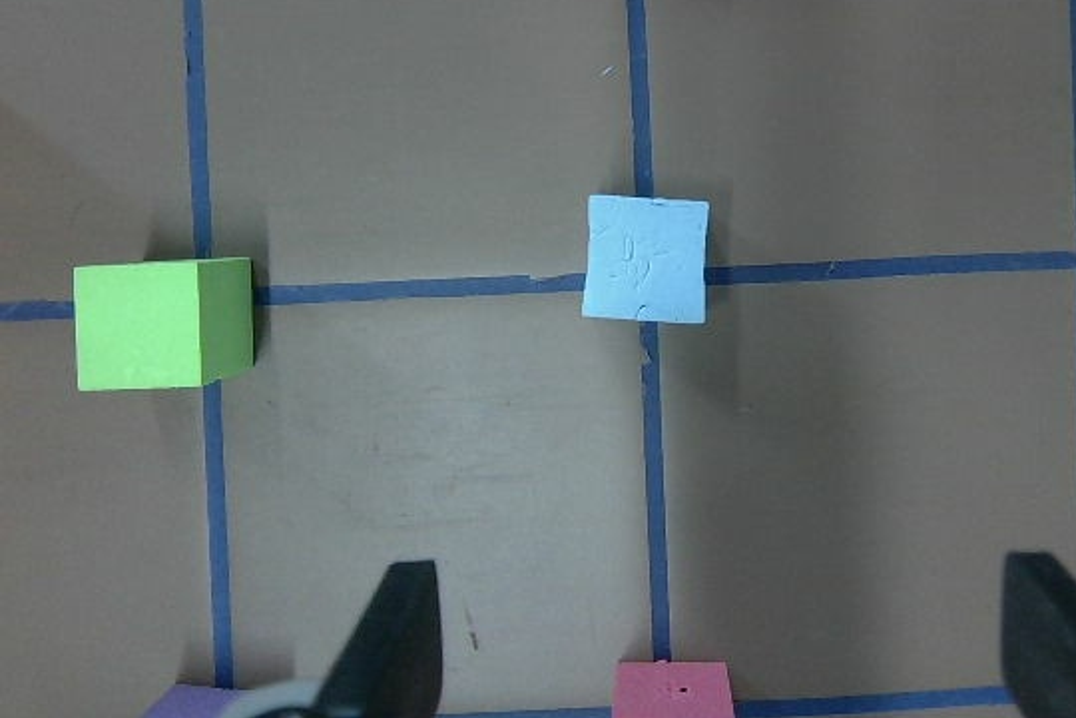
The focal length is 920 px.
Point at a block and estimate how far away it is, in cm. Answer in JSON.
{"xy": [156, 322], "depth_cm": 43.8}
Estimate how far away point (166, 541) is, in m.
0.503
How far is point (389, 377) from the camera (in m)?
0.503
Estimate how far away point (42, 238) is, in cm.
50.2
